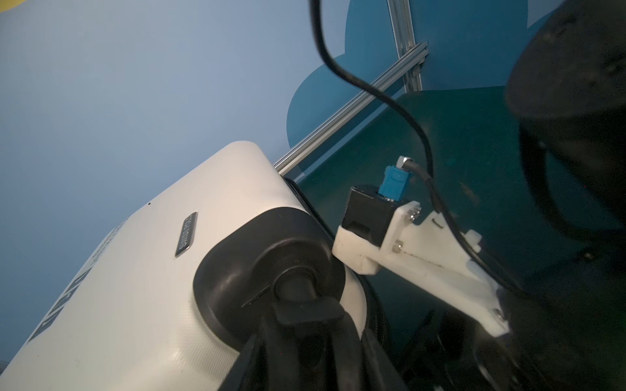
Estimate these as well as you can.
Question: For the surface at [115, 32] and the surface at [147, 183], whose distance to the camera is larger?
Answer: the surface at [147, 183]

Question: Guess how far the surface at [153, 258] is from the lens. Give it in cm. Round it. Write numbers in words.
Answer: sixteen centimetres

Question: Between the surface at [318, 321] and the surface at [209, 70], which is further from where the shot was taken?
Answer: the surface at [209, 70]

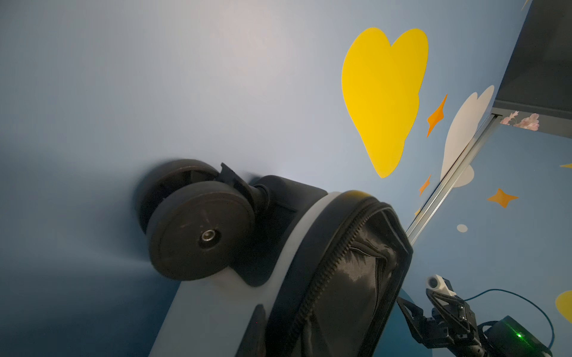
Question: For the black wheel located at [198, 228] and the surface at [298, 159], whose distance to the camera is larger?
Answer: the surface at [298, 159]

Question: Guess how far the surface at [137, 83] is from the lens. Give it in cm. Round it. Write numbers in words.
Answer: nine centimetres

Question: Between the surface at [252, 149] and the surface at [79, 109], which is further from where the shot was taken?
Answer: the surface at [252, 149]

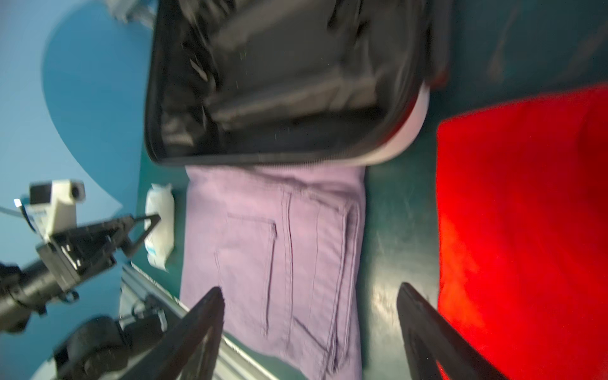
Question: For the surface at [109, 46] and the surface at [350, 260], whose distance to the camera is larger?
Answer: the surface at [109, 46]

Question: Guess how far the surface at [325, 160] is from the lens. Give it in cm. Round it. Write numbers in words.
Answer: fourteen centimetres

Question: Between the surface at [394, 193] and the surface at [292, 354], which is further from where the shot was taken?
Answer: the surface at [292, 354]

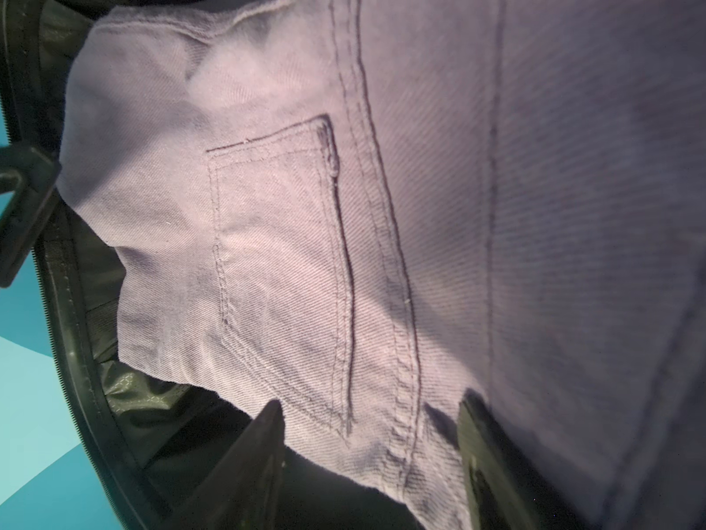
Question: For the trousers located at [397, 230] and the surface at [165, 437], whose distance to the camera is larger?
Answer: the surface at [165, 437]

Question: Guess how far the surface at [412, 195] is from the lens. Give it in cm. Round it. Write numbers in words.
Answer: nine centimetres

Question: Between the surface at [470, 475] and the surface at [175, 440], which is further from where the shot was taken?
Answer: the surface at [175, 440]

